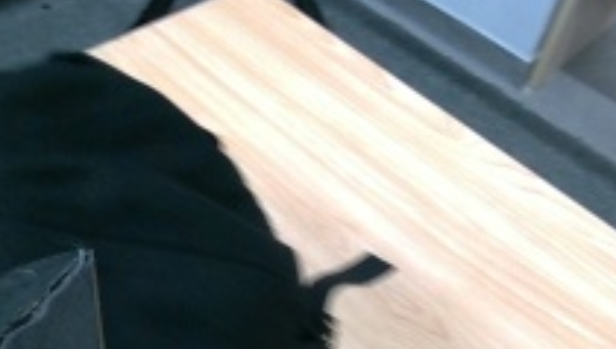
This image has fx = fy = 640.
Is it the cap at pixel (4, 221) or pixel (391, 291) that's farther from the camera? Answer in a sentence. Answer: When the cap at pixel (4, 221) and pixel (391, 291) are compared by camera distance, the farther is pixel (391, 291).
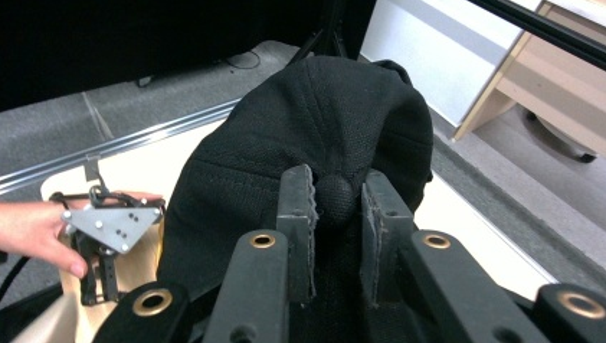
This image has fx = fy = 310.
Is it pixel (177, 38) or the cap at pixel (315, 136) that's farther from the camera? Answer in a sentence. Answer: When pixel (177, 38) and the cap at pixel (315, 136) are compared by camera distance, the farther is pixel (177, 38).
